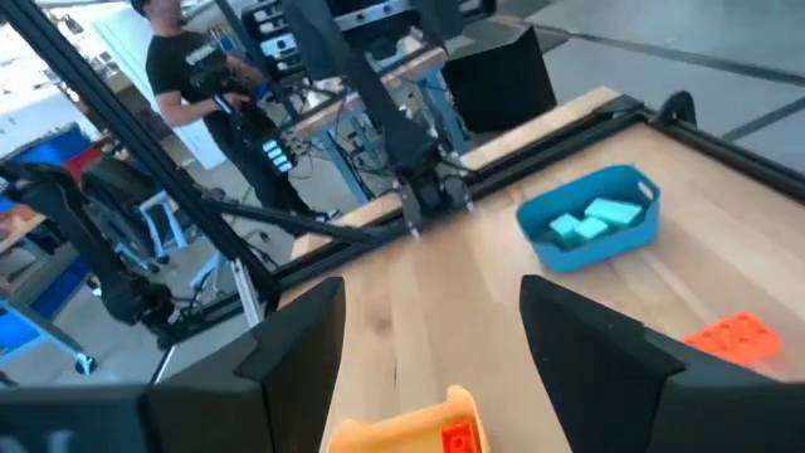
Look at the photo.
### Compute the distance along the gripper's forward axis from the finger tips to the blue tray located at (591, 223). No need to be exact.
0.36 metres.

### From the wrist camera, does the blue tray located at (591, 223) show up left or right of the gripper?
Right.

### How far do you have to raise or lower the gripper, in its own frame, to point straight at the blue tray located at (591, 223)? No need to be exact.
Down: 0.12 metres.

